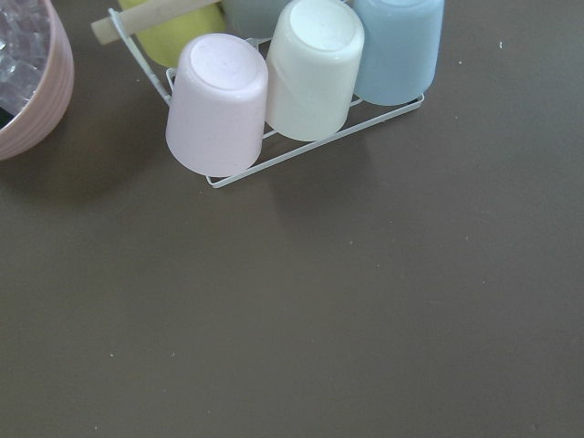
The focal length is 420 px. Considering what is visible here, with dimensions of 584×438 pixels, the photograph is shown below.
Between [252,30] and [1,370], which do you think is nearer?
[252,30]

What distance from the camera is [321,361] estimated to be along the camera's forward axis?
1.274ft

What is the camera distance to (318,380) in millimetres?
386

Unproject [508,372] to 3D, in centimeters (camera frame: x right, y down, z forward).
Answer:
(19.5, 13.6, 38.2)

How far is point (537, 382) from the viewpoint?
1.245 ft

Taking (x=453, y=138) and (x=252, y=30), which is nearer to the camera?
(x=252, y=30)

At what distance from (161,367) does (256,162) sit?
21.3 cm

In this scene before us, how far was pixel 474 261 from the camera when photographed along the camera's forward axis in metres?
0.400

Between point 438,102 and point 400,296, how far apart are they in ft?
0.649

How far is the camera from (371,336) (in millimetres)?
391

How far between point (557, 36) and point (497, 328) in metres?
0.306

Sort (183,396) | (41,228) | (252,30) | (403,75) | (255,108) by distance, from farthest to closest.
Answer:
(41,228) → (183,396) → (252,30) → (403,75) → (255,108)

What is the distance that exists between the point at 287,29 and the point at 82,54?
285 millimetres

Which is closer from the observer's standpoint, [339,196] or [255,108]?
[255,108]

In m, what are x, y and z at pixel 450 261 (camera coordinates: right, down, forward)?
(0.149, 0.038, 0.400)

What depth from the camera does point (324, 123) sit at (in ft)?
1.054

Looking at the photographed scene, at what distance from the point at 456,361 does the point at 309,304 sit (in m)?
0.142

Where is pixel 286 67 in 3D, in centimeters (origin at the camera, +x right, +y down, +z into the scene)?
(-0.4, -10.3, 28.6)

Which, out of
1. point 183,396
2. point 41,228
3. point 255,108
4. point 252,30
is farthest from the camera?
point 41,228

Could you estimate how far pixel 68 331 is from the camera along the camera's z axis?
0.400 meters

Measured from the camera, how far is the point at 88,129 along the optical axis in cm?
43.4

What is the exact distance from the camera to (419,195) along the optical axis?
41.2 cm
